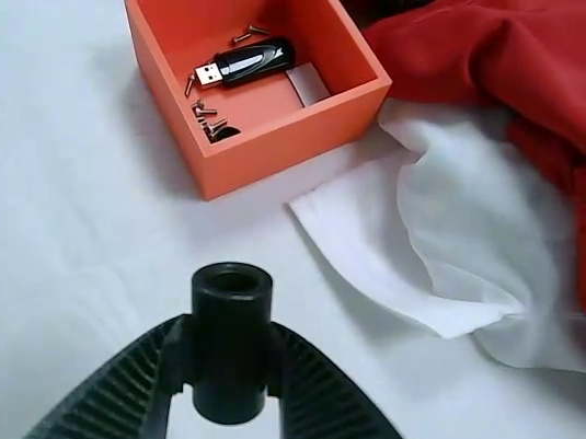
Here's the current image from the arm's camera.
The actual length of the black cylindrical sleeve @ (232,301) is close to 4 centimetres.
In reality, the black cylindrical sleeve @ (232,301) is 2 centimetres wide.
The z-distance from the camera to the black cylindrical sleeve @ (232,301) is 12 centimetres.
